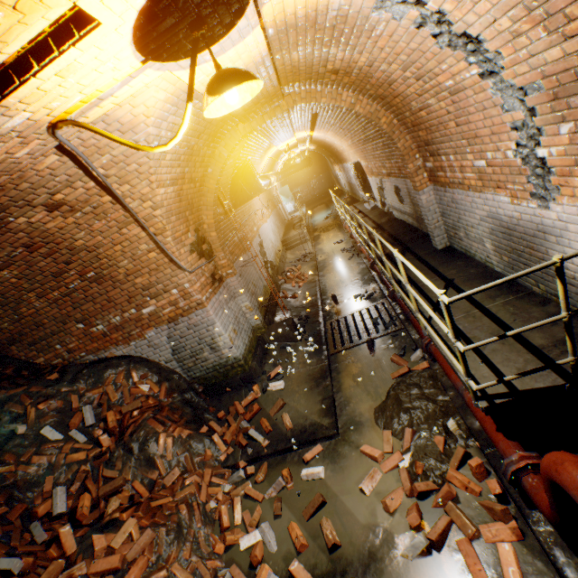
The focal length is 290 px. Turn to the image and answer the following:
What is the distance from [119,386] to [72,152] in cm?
406

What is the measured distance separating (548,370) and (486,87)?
2723 mm

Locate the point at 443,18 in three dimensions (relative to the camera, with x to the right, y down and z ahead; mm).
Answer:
(1212, -2117, 2262)

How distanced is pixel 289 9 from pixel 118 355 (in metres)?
6.00

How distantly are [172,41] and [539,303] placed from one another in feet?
14.8

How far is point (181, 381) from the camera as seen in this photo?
226 inches

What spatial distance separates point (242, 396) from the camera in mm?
5621

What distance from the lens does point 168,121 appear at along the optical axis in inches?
127

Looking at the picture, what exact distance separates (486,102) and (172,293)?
197 inches

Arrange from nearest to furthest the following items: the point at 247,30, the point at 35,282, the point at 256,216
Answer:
the point at 247,30 < the point at 35,282 < the point at 256,216

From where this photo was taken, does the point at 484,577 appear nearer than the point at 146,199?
Yes

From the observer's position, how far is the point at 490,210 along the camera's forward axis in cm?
386

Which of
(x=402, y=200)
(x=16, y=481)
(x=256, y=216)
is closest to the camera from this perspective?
(x=16, y=481)

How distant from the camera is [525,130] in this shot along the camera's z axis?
2.64 m

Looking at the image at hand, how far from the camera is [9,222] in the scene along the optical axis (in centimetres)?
353

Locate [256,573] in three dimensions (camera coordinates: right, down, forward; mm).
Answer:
(-371, 3208, 3254)

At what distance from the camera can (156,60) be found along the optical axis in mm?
2100

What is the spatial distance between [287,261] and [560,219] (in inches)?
412

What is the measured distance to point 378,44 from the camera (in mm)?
3023

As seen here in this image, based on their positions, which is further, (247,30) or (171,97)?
(171,97)

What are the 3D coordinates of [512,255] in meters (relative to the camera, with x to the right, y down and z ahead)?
(2.96, -0.45, 3.83)

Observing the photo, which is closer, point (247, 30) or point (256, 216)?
point (247, 30)

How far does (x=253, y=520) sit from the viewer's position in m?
3.70
